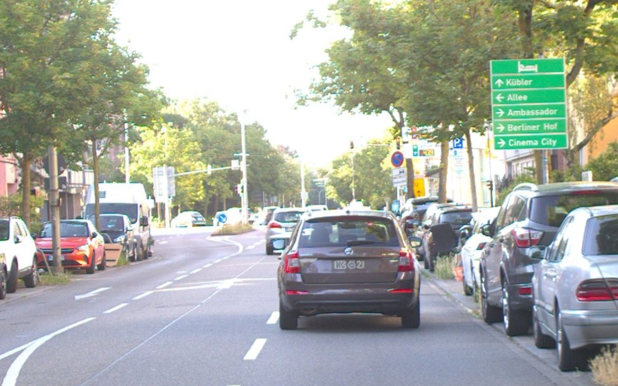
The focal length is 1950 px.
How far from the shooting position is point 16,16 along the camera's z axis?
44.6 meters

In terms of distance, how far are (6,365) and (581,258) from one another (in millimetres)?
6089

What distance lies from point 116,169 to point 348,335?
37315 millimetres

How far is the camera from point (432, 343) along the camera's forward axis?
2088 cm

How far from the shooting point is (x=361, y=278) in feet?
74.2

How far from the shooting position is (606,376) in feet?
51.4

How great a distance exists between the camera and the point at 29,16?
4605cm

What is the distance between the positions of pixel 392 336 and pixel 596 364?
5.47m

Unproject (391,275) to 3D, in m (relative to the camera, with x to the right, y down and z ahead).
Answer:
(0.96, 0.95, 22.62)

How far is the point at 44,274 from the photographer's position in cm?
4359

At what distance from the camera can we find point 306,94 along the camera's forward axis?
71343 mm

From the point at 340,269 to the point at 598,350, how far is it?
6.42 meters

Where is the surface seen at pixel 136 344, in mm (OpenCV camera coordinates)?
(-1902, 1664, 21554)

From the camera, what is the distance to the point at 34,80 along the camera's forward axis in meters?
43.8

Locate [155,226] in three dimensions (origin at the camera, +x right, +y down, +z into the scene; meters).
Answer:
(-5.17, 1.13, 65.56)

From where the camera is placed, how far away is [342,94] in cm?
7143

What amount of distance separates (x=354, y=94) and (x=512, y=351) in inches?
1920
